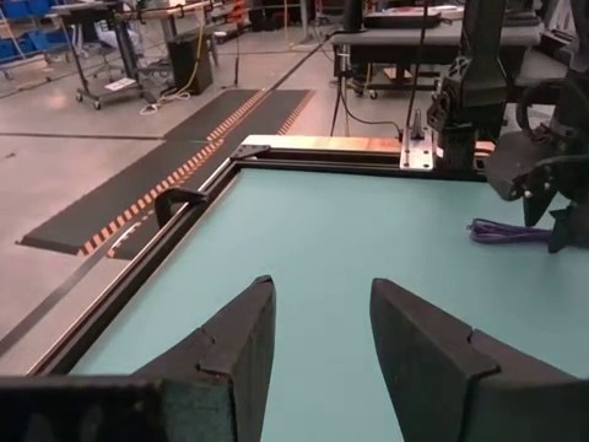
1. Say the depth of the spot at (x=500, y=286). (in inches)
18.6 inches.
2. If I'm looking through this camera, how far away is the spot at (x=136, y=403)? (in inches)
1.3 inches.
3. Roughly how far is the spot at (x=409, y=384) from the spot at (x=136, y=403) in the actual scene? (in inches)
2.4 inches.
